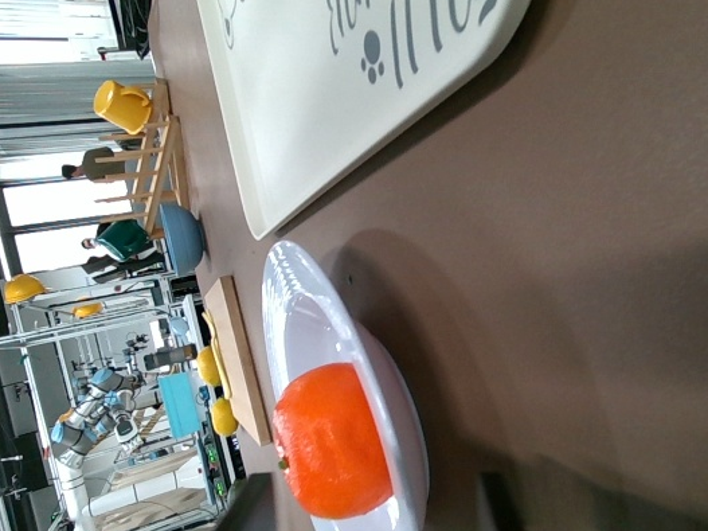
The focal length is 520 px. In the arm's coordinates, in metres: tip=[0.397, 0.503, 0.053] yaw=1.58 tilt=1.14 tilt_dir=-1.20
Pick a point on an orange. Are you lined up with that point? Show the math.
Orange: pixel (329, 440)
Spot straight below the gripper: (504, 443)
Offset right in the image ≈ -0.060 m
Offset up in the image ≈ -0.024 m
Image right, in the arm's axes = (cos(yaw), sin(yaw)) = (cos(1.58), sin(1.58)) = (-0.009, 1.000)
Image up, in the arm's axes = (-sin(yaw), cos(yaw)) = (-1.000, -0.009)
Move = offset right × image right + offset up × image up = -0.060 × (-0.009, 1.000) + (-0.024) × (-1.000, -0.009) = (0.025, -0.060) m
Goal = tip + move = (0.397, 0.503) + (0.025, -0.060) = (0.422, 0.443) m
Length of the move = √(0.025² + (-0.060)²) = 0.065 m
Lined up (within 0.02 m)? 0.065 ≥ 0.02, so no
